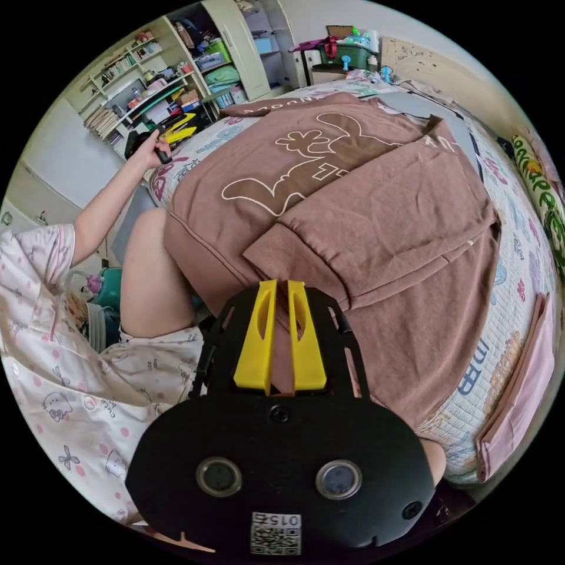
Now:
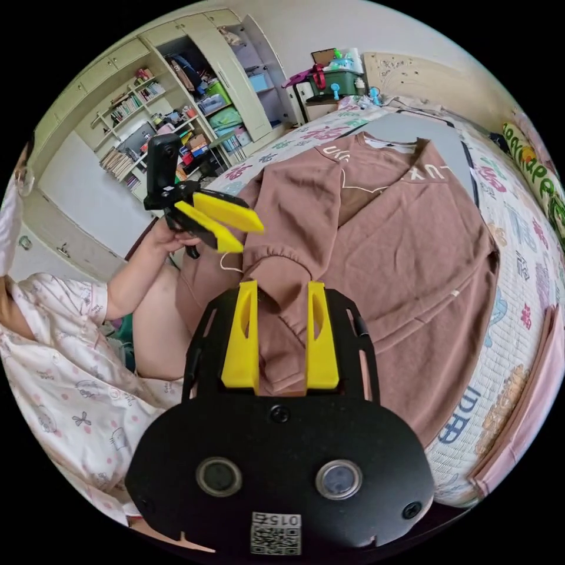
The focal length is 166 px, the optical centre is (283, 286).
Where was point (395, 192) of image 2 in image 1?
[412, 149]
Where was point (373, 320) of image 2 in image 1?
[405, 251]
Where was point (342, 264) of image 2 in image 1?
[367, 197]
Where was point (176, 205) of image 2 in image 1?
moved
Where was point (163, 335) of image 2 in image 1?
[147, 281]
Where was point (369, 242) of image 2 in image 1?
[392, 183]
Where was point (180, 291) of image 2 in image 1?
[170, 228]
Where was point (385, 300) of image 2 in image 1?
[412, 235]
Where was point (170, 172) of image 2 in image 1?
moved
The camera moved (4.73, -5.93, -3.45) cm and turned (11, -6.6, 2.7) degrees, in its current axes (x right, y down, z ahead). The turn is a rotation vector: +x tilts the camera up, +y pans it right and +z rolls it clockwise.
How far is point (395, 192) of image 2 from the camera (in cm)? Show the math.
Same point in image 1: (412, 149)
Lens distortion: too large to triangulate
Depth ≈ 24.7 cm
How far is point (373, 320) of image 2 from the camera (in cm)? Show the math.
Same point in image 1: (405, 251)
Lens distortion: too large to triangulate
Depth ≈ 18.1 cm
